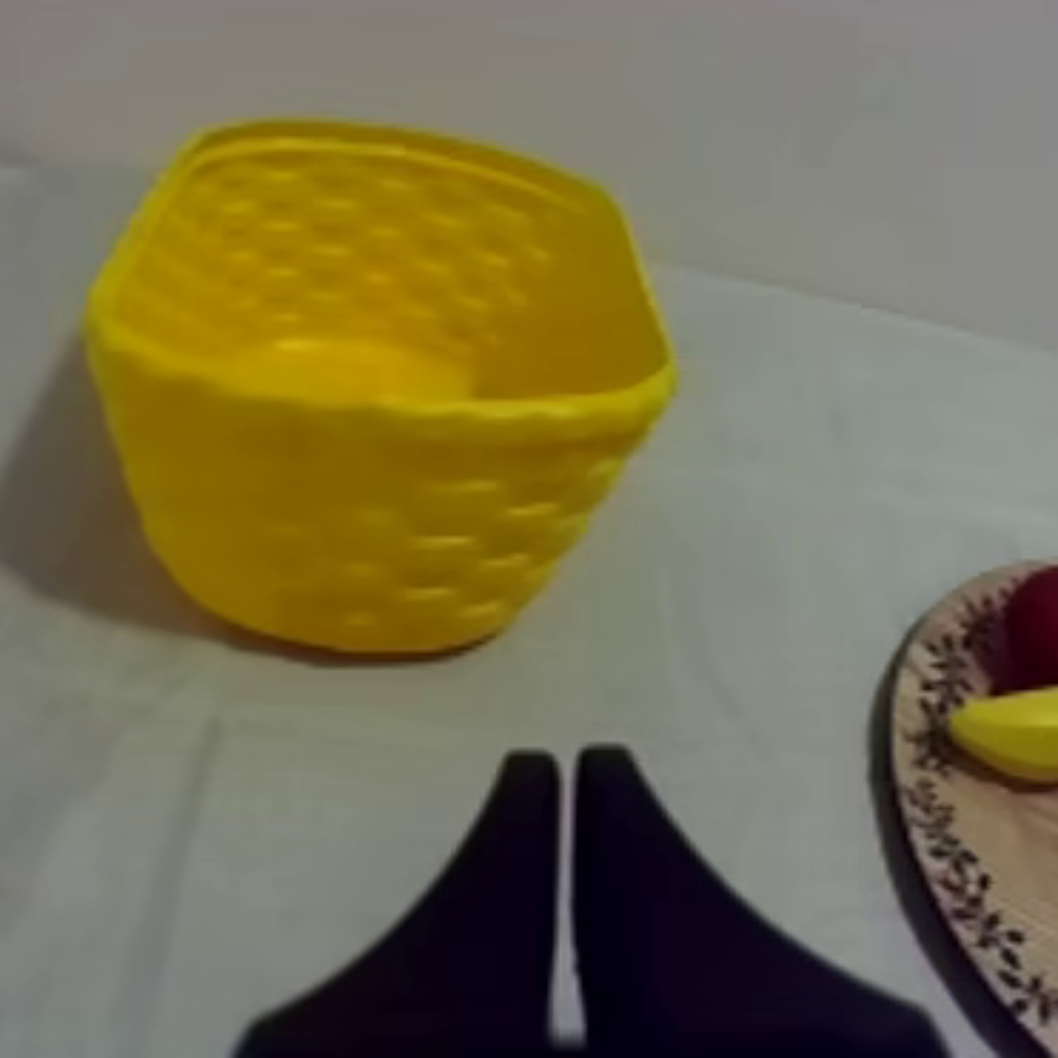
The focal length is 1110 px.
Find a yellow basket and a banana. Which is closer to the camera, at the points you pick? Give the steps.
Yellow basket: at (366, 489), depth ≈ 31.9 cm
Banana: at (1056, 731), depth ≈ 37.2 cm
Comparison: 31.9 < 37.2
Closer to the camera: yellow basket
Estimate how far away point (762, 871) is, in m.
0.345
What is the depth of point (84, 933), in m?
0.278
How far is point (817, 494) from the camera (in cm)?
52.6
